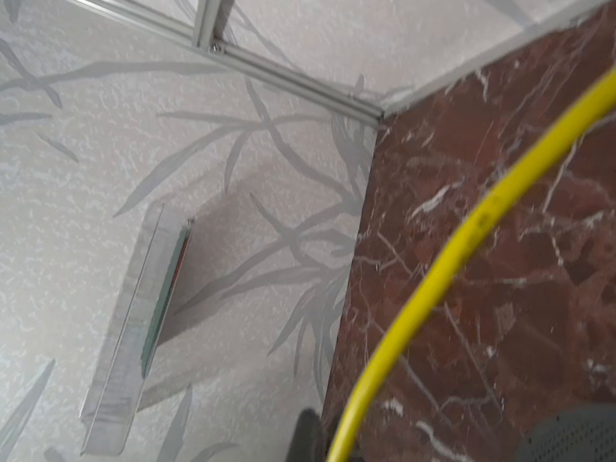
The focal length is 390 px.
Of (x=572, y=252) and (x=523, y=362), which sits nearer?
(x=572, y=252)

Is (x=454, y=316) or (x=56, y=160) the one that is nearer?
(x=454, y=316)

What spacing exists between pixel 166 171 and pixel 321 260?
13.83 inches

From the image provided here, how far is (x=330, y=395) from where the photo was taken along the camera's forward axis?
751 mm

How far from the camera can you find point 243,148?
30.83 inches

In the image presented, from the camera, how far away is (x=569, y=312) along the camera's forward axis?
14.42 inches

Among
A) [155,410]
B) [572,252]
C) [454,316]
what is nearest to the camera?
[572,252]

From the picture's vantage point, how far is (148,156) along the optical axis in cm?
72.3

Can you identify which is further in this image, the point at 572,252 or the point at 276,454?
the point at 276,454

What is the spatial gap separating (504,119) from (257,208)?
0.477m

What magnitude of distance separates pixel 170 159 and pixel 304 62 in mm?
309

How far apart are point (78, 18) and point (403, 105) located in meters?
0.606

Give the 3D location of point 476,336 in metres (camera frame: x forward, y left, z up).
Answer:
(0.461, -0.196, -0.113)

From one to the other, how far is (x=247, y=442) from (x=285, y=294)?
26.9cm

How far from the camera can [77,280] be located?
688mm

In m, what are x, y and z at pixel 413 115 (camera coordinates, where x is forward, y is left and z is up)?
(0.699, -0.194, 0.199)

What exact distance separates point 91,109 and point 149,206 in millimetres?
186

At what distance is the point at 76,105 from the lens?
68.3 cm

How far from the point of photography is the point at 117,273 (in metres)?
0.709

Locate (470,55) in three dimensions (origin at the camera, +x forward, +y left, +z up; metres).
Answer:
(0.579, -0.251, 0.253)

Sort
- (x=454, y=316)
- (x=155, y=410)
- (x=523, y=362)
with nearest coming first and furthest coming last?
(x=523, y=362), (x=454, y=316), (x=155, y=410)

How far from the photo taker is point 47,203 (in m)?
0.671

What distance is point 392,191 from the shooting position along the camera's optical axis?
711mm
